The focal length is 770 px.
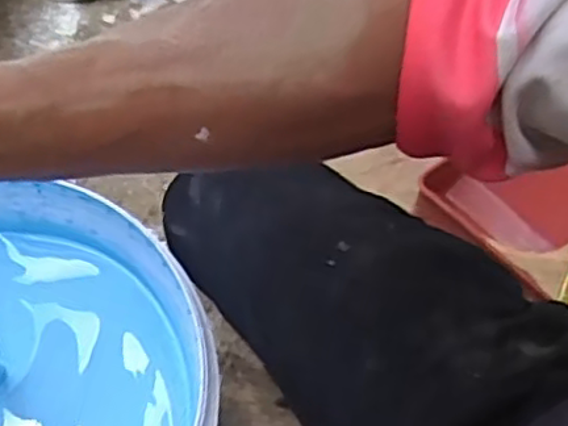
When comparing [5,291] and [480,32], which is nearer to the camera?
[480,32]

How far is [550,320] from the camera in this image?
0.594 m

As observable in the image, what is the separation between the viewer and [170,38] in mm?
293

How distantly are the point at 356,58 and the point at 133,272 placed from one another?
12.72 inches

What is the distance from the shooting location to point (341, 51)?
1.041 feet

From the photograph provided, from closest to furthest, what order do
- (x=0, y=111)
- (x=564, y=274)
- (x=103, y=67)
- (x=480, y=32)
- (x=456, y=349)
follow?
(x=0, y=111), (x=103, y=67), (x=480, y=32), (x=456, y=349), (x=564, y=274)

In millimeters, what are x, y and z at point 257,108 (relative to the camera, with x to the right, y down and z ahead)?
(-12, -41, 311)

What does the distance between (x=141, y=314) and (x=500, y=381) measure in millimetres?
260

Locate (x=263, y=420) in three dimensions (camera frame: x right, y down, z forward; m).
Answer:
(-0.023, 0.226, 0.831)

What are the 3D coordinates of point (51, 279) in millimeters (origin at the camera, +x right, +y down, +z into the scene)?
(-184, 52, 586)

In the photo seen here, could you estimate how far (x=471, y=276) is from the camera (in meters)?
0.611

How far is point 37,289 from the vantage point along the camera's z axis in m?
0.584

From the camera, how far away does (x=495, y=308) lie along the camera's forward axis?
59.1 centimetres

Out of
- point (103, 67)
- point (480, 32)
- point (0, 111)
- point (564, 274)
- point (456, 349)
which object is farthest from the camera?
point (564, 274)

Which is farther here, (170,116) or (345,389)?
(345,389)

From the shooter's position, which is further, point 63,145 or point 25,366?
point 25,366

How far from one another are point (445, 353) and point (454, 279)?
0.210 ft

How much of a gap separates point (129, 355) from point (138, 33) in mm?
344

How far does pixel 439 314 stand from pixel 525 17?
31.3cm

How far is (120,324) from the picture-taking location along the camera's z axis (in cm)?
58.4

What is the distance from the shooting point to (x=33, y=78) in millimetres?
260

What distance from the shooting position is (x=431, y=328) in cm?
57.3

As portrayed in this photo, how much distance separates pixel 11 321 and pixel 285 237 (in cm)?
22.7
